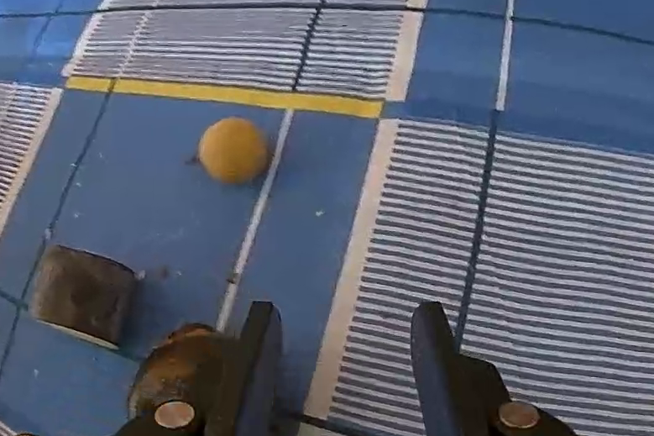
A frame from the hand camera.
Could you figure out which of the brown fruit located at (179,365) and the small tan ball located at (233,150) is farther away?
small tan ball
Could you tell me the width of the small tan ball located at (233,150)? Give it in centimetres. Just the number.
2.5
